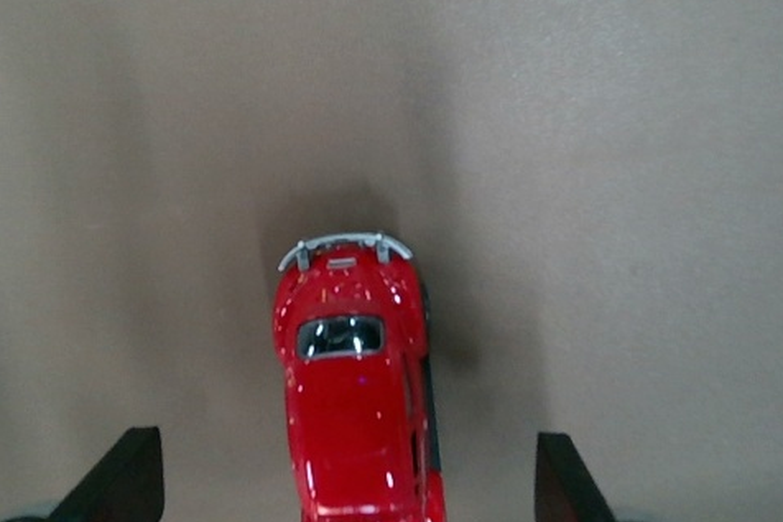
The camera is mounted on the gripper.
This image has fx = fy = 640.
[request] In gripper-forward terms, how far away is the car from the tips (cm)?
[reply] Roughly 1.4cm
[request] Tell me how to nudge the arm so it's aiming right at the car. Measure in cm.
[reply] Left by 0.2cm, up by 3.3cm
